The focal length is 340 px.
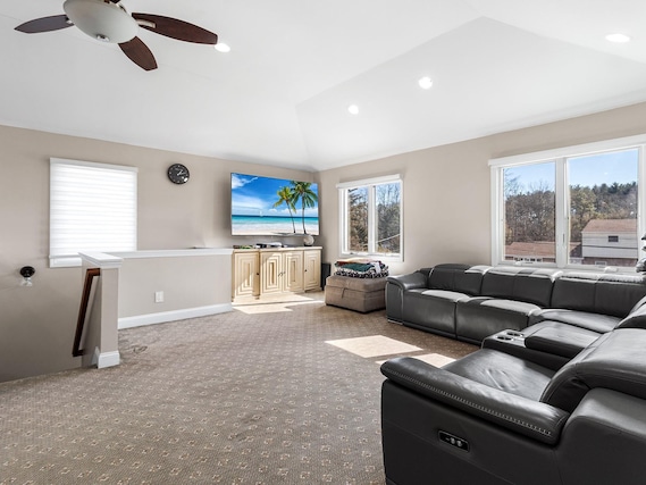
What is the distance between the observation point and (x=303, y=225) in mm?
7054

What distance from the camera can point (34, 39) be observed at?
3517 mm

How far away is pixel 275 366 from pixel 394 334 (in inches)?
64.7

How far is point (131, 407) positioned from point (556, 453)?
2.53 metres

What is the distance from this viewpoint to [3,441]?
1998mm

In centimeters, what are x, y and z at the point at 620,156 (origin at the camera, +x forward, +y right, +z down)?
(379, 327, -95)

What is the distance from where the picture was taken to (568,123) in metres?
4.06

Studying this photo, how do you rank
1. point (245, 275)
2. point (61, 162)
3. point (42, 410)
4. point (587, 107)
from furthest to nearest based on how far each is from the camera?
point (245, 275)
point (61, 162)
point (587, 107)
point (42, 410)

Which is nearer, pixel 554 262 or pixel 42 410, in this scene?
pixel 42 410

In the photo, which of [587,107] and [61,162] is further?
[61,162]

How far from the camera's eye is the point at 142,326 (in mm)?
4432

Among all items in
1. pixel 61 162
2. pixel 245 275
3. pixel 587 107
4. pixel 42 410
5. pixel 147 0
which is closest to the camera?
pixel 42 410

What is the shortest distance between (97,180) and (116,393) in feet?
11.3

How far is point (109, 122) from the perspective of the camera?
4736 millimetres

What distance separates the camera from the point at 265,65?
4.14 meters

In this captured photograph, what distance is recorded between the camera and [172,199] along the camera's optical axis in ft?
18.3

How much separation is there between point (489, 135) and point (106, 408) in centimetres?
519

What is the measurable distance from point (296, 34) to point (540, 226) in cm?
372

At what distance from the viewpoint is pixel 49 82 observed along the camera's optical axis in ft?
13.1

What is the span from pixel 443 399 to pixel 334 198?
19.6 ft

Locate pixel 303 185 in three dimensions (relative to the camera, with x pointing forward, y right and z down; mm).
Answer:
(7054, -399, -1163)

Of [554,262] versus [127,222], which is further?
[127,222]

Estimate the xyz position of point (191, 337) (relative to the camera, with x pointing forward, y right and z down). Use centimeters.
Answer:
(398, -153, 111)
